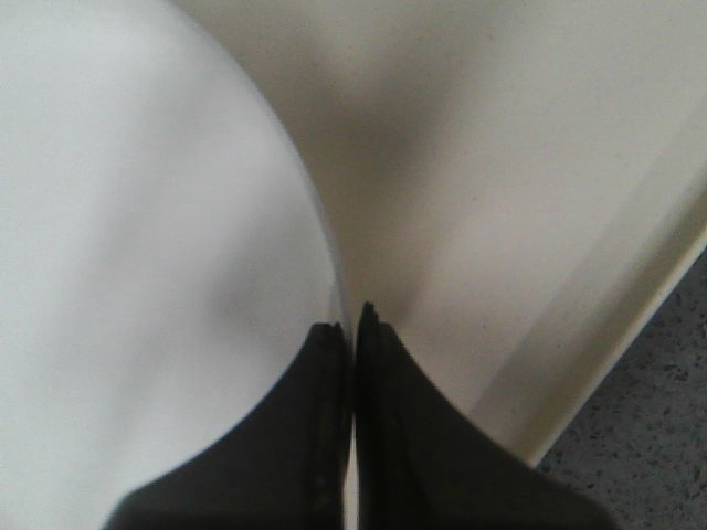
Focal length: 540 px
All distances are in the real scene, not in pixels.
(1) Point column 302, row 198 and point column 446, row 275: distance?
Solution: Estimated: 4.7 centimeters.
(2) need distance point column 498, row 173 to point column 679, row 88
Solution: About 5.2 centimeters, straight-line.
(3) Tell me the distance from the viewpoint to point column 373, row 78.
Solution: I'd say 15.8 centimeters.
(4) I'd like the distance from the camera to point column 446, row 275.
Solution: Its depth is about 15.7 centimeters.
